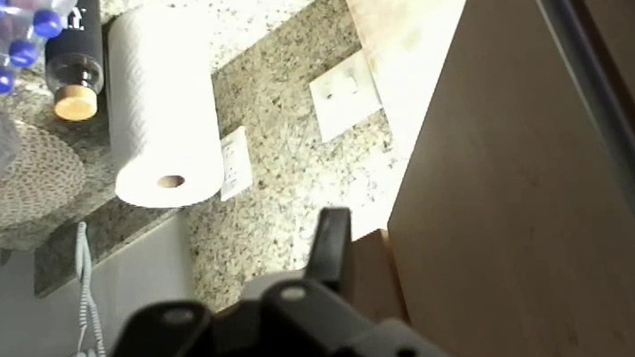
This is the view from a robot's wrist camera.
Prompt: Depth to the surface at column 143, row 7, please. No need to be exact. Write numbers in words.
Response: one hundred nine centimetres

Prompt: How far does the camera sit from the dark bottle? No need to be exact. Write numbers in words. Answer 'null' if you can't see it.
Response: ninety-five centimetres

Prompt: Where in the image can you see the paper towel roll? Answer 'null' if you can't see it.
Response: column 164, row 105

